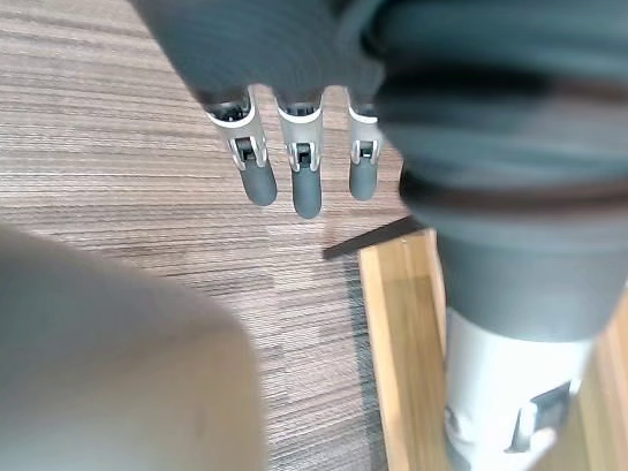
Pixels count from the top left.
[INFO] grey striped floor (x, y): [119, 124]
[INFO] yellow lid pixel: Yellow lid not visible
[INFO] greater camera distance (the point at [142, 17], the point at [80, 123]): The point at [80, 123]
